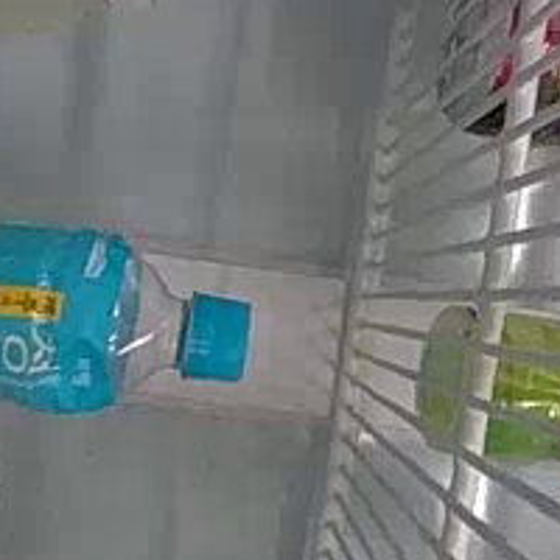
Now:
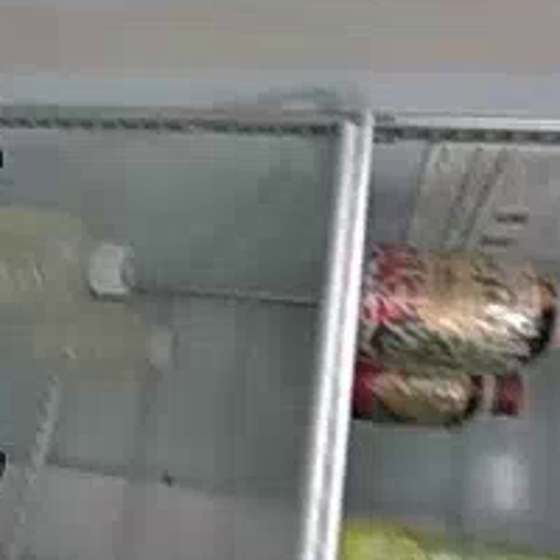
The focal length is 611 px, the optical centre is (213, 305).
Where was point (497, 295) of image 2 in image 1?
out of view
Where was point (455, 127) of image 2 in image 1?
out of view
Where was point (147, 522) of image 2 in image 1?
hidden
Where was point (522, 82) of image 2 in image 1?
out of view
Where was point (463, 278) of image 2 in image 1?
out of view
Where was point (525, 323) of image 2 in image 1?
out of view
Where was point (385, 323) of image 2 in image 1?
out of view
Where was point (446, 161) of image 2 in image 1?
out of view
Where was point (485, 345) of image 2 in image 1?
out of view
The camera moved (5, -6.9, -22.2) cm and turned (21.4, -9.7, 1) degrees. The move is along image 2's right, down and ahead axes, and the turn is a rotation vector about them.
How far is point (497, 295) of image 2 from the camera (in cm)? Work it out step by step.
Match in image 1: out of view, so can't triangulate
Depth by eye ≈ 29.9 cm
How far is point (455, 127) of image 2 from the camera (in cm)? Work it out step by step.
Match in image 1: out of view, so can't triangulate
Depth by eye ≈ 32.1 cm
